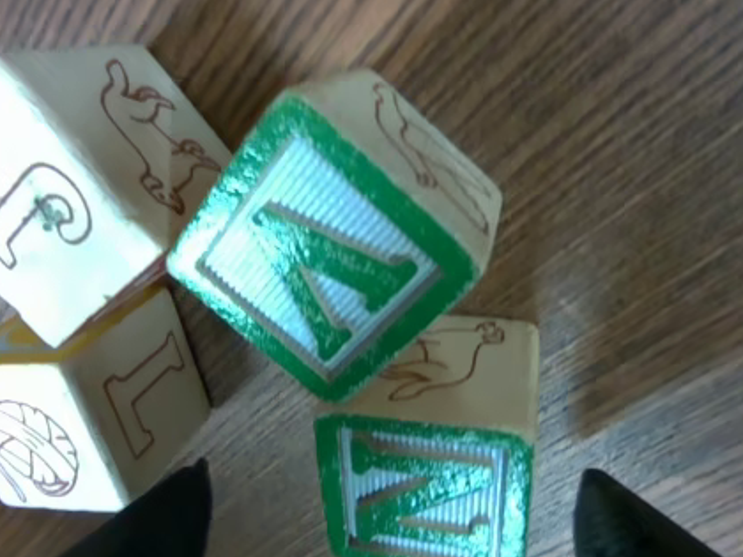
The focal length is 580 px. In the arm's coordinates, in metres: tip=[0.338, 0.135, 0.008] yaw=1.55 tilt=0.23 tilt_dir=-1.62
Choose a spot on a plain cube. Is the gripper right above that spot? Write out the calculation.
Plain cube: at (82, 412)
Where the gripper would land: (391, 495)
Offset right in the picture ~ -0.046 m
Offset up in the picture ~ 0.015 m
Picture right, in the arm's axes = (cos(yaw), sin(yaw)) = (cos(1.55), sin(1.55)) = (0.021, 1.000)
Picture up, in the arm's axes = (-sin(yaw), cos(yaw)) = (-1.000, 0.021)
Move = offset right * picture right + offset up * picture up = -0.046 * (0.021, 1.000) + 0.015 * (-1.000, 0.021) = (-0.016, -0.046) m
Goal = tip + move = (0.338, 0.135) + (-0.016, -0.046) = (0.322, 0.089) m
Length of the move = sqrt((-0.016)**2 + (-0.046)**2) = 0.049 m
Lined up (within 0.02 m)? 0.049 >= 0.02, so no
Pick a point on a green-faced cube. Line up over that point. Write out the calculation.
Green-faced cube: at (423, 446)
Where the gripper would land: (391, 495)
Offset right in the picture ~ 0.008 m
Offset up in the picture ~ 0.020 m
Picture right, in the arm's axes = (cos(yaw), sin(yaw)) = (cos(1.55), sin(1.55)) = (0.021, 1.000)
Picture up, in the arm's axes = (-sin(yaw), cos(yaw)) = (-1.000, 0.021)
Move = offset right * picture right + offset up * picture up = 0.008 * (0.021, 1.000) + 0.020 * (-1.000, 0.021) = (-0.020, 0.008) m
Goal = tip + move = (0.338, 0.135) + (-0.020, 0.008) = (0.318, 0.143) m
Length of the move = sqrt((-0.020)**2 + 0.008**2) = 0.022 m
Lined up already (within 0.02 m)? 0.022 >= 0.02, so no
